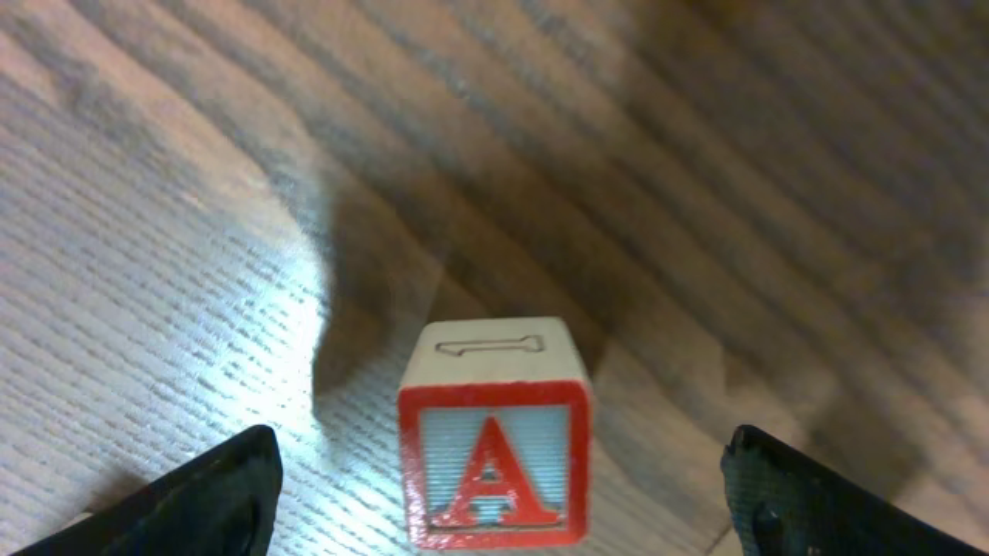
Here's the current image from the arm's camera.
horizontal and vertical gripper correction for the block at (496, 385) ... Right 0.1 centimeters / up 2.5 centimeters.
